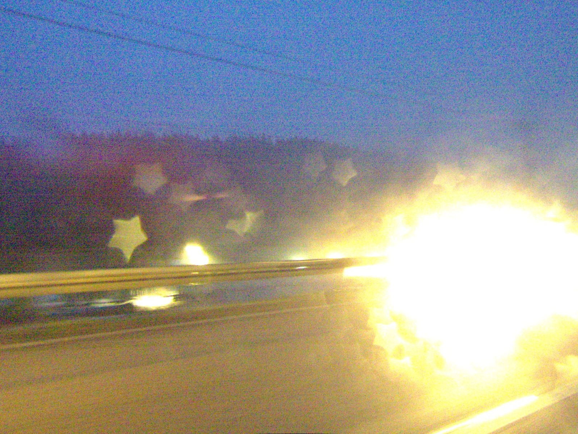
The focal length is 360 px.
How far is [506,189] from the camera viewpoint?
8730mm

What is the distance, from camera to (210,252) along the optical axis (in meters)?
6.19

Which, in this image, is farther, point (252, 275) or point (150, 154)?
point (150, 154)

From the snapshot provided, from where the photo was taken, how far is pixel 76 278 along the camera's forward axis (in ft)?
17.1

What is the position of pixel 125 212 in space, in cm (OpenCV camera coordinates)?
(-1014, -28, 2234)

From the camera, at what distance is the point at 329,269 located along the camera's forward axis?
24.1ft

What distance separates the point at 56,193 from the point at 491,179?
24862mm

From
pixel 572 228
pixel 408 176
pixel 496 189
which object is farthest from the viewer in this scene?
pixel 408 176

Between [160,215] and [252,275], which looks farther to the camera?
[160,215]

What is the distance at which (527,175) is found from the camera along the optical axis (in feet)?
58.2

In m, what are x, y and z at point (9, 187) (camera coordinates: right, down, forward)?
(-14.18, -1.44, 18.47)

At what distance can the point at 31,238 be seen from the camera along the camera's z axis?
795 inches

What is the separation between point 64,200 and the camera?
73.6 ft

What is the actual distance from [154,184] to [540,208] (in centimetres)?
1991

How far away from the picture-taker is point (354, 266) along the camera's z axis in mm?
7697

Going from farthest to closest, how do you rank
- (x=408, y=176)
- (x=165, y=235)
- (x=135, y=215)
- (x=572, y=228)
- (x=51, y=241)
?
1. (x=165, y=235)
2. (x=135, y=215)
3. (x=51, y=241)
4. (x=408, y=176)
5. (x=572, y=228)

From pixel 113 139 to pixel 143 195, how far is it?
12.8ft

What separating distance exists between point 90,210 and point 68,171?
8.36ft

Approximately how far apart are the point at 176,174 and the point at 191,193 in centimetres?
202

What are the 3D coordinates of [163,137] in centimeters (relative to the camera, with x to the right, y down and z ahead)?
(-772, -468, 2228)

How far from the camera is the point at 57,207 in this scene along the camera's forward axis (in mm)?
21880

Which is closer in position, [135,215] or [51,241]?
[51,241]

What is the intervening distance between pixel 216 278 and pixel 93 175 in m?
21.2
